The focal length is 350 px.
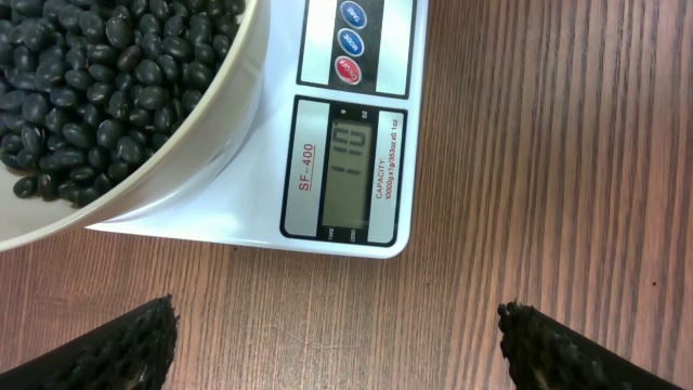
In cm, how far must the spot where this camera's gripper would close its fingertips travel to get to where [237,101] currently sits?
7.1

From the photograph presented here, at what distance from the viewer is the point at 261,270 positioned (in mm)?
184

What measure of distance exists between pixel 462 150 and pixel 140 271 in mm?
183

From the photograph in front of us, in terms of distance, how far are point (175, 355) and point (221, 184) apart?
9.5cm

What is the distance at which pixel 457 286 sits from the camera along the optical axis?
0.597 feet

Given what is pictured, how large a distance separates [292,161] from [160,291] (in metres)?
0.100

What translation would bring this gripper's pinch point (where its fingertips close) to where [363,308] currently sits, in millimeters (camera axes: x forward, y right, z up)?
(87, 9, -24)

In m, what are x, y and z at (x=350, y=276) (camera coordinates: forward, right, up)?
(0.183, 0.001, -0.042)

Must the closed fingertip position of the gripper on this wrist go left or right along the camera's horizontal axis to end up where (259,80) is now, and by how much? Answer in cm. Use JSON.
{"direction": "left", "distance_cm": 3.1}

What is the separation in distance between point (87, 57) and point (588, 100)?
0.777 ft

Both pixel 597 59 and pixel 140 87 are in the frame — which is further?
pixel 597 59

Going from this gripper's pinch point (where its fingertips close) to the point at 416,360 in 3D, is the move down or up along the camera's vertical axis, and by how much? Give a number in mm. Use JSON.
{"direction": "down", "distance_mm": 51}

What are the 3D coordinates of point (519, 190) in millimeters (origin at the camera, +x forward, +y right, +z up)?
(185, 91, 3)

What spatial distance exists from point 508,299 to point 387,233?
75mm

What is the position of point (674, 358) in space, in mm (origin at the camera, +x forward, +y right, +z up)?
(179, 167, -83)

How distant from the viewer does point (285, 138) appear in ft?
0.546

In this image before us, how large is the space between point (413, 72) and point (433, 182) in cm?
5.7

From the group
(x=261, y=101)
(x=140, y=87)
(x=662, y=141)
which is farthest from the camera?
(x=662, y=141)

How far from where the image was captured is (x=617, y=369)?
2.42 inches

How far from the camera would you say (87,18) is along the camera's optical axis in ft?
0.443

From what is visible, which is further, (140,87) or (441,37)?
(441,37)

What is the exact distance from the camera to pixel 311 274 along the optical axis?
183 millimetres

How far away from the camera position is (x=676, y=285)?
0.594 feet

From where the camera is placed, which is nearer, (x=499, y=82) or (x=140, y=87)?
(x=140, y=87)

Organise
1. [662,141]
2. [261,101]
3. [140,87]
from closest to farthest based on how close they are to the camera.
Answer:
[140,87] → [261,101] → [662,141]

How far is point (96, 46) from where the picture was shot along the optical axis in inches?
5.21

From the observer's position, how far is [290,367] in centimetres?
18.0
